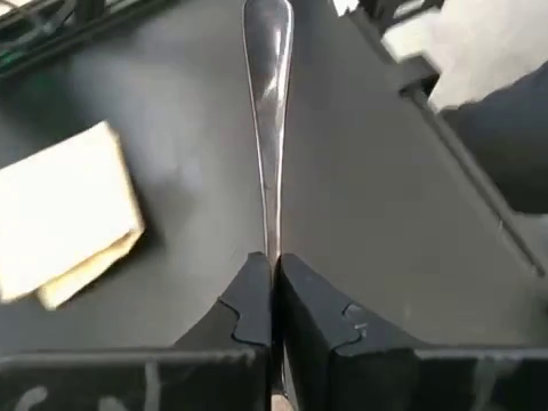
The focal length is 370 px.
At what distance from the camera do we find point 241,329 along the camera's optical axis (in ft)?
0.208

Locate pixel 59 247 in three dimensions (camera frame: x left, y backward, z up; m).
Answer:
(0.161, -0.263, -0.031)

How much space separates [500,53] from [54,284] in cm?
131.5

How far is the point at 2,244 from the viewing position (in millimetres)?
270

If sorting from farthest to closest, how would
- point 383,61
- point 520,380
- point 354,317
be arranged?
point 383,61
point 354,317
point 520,380

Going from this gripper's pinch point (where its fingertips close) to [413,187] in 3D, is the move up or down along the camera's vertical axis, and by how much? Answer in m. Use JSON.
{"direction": "up", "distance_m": 0.033}

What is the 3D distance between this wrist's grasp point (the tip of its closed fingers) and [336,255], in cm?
15.9

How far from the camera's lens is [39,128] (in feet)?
1.083

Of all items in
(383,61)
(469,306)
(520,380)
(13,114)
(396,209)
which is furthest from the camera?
(13,114)

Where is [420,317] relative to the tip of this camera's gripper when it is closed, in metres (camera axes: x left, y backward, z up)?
(-0.093, -0.134, -0.052)

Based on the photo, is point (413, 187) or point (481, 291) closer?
point (481, 291)

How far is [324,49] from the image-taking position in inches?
12.62

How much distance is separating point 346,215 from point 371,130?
0.071 m

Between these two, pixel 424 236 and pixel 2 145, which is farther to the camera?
pixel 2 145

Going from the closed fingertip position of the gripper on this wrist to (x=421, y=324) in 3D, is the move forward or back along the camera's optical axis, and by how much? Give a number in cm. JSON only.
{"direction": "forward", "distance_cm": 13.3}

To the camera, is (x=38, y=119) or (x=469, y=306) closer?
(x=469, y=306)

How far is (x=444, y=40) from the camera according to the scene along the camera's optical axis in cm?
119.4

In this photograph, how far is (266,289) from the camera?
0.080m

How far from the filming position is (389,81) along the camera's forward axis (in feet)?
0.993

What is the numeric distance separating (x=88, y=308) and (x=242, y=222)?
0.445 feet

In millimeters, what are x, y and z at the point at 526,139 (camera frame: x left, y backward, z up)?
(-372, -578, 97)

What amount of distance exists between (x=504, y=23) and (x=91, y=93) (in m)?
1.291

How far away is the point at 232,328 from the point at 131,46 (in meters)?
0.361

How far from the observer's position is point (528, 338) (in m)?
0.234

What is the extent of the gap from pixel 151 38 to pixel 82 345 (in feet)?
0.925

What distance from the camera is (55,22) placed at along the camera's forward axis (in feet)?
1.170

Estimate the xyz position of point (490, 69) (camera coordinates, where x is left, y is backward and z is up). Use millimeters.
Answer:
(-628, -1135, 398)
